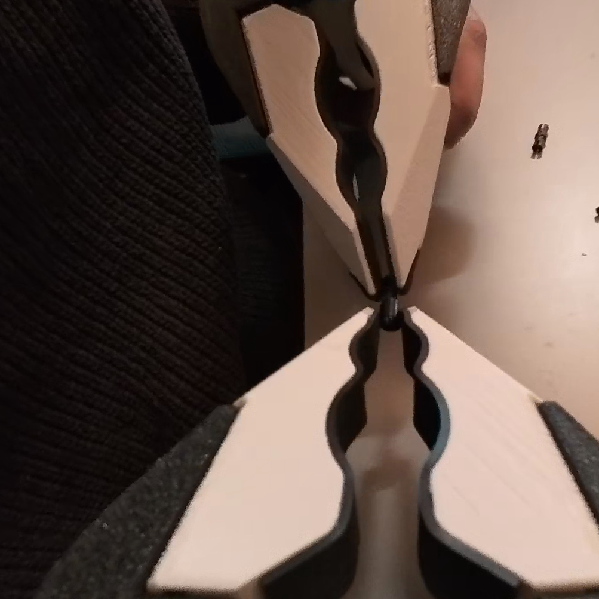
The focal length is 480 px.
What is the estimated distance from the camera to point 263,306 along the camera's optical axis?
227 mm

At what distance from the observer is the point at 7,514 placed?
0.522 feet

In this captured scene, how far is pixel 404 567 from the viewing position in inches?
5.56

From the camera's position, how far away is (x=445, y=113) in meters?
0.156

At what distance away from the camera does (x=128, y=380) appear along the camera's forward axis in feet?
0.619

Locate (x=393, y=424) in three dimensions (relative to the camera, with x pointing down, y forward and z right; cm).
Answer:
(4.8, 17.3, 3.7)

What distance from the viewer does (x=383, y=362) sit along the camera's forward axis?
19.2cm

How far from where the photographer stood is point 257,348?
0.211 m

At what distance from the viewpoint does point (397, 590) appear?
138mm

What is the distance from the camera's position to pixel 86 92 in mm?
198
